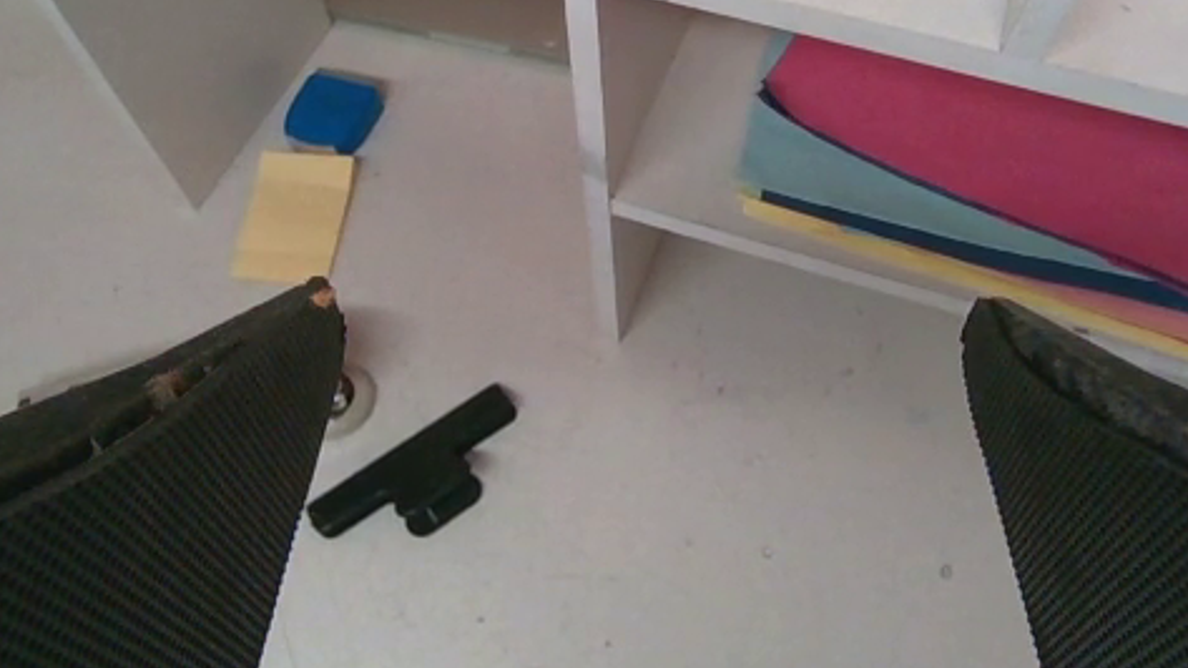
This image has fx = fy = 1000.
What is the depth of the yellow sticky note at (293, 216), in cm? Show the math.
Physical size ≈ 7.3 cm
Edge pixels: (278, 282), (308, 155)
Size in the image = sqrt((308 - 278)^2 + (282 - 155)^2) = 130 px
Depth = focal length * physical size / size in the image = 1000 * 7.3 / 130 = 56.2 cm
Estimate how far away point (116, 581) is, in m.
0.089
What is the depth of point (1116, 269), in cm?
36.3
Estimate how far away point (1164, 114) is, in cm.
26.7
